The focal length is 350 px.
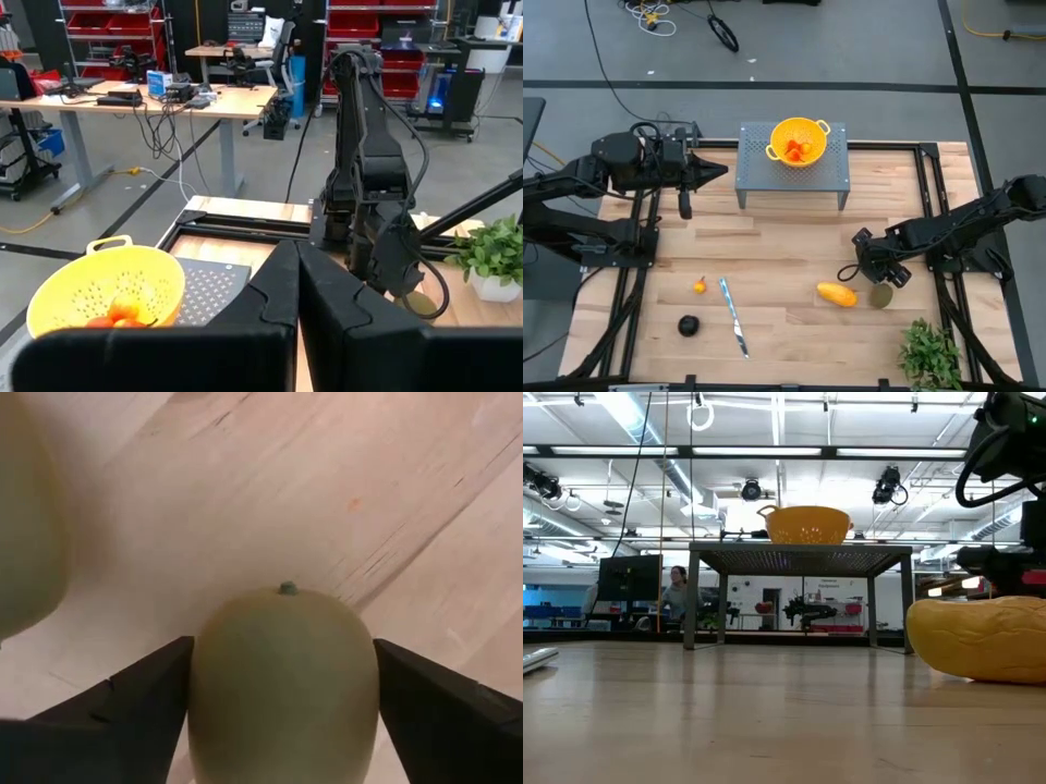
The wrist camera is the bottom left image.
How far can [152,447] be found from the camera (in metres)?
0.104

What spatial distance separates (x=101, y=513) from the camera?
10.4 cm

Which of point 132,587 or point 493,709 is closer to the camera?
point 493,709

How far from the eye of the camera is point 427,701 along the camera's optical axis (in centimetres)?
7.7

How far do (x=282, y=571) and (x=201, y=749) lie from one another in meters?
0.059

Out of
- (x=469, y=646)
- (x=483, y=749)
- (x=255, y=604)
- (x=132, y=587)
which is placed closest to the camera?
(x=483, y=749)

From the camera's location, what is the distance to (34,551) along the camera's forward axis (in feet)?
0.242

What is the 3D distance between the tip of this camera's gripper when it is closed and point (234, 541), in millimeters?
38

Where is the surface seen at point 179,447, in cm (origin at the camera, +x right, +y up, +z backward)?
(-2.5, 4.2, -10.5)

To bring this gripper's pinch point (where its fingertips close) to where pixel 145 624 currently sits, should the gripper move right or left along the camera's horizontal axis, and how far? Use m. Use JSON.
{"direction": "left", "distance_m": 0.046}

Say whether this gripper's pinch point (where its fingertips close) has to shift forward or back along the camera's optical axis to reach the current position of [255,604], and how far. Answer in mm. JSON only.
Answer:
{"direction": "back", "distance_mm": 20}

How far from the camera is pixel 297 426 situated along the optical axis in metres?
0.110

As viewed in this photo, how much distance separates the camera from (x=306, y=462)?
0.112 m

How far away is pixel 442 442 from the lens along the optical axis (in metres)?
0.119

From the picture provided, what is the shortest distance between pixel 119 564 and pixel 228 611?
41mm

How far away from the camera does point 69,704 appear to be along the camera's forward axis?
63 millimetres

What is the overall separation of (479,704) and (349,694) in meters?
0.026

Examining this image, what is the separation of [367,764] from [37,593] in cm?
8.9

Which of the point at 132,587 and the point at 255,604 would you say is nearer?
the point at 255,604

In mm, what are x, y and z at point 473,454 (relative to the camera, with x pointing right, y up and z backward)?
(72, 46, -121)

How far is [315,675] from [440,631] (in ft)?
0.246

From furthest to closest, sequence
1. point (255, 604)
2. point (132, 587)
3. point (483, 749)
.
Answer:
point (132, 587)
point (255, 604)
point (483, 749)

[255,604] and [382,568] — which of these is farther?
[382,568]

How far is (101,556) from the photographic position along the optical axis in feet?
0.350

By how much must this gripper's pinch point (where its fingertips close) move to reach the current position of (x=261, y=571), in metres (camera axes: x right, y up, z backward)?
(-0.009, 0.025, -0.006)

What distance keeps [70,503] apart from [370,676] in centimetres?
9.7

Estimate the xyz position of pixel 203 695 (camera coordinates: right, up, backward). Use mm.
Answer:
(-14, -26, -85)
